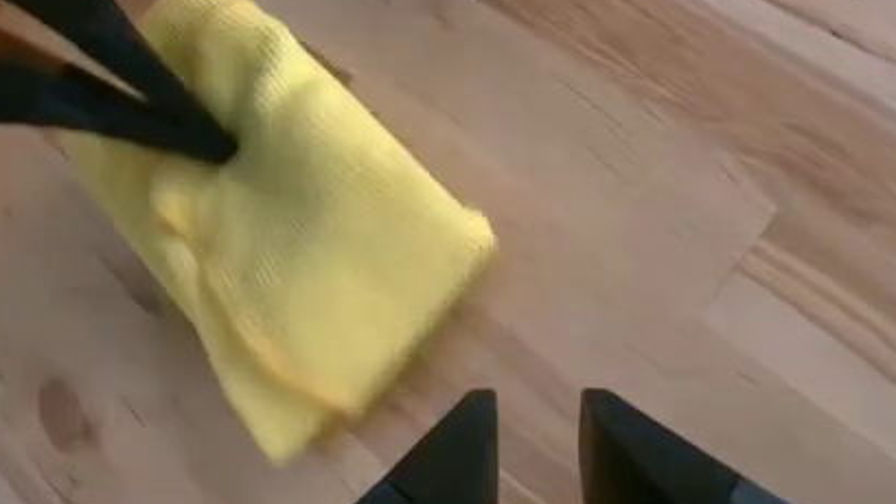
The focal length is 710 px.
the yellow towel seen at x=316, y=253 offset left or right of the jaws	Left by 5.8 cm.
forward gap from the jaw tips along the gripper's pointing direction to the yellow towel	10.8 cm.
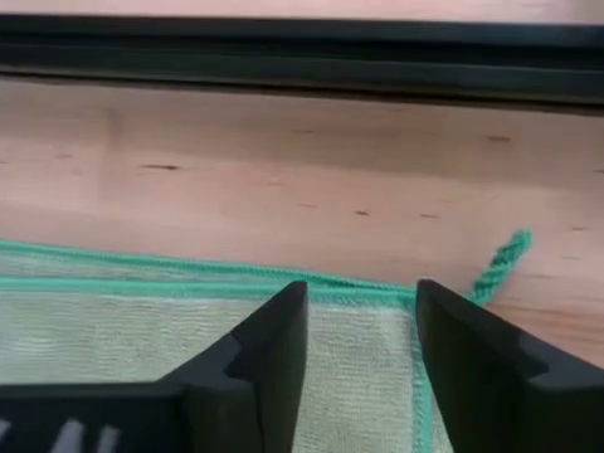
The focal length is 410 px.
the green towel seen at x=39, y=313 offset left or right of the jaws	Left by 13.6 cm.
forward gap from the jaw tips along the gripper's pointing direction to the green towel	5.7 cm.
